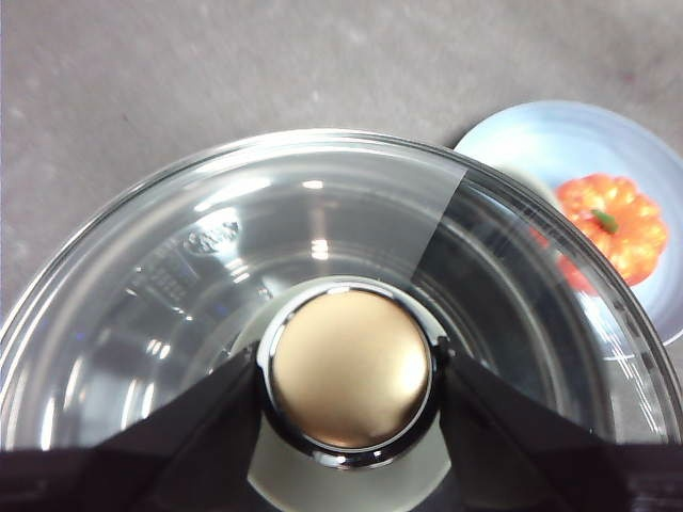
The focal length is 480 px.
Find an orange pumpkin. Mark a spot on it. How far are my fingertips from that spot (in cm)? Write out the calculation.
Where the fingertips would meet: pixel (349, 354), depth ≈ 13.3 cm
Orange pumpkin: pixel (605, 205), depth ≈ 31.6 cm
Ahead = object depth − fingertip depth = 31.6 − 13.3 = 18.3 cm
Right of the fingertips ≈ 16.6 cm
Down from the fingertips ≈ -6.0 cm
Total distance = √(ahead² + right² + down²) = √(18.3² + 16.6² + (-6.0)²) = 25.4 cm
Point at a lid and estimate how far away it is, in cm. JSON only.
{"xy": [151, 296], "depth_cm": 17.1}
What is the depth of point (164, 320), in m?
0.18
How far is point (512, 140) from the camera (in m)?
0.39
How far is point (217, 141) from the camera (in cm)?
39.0
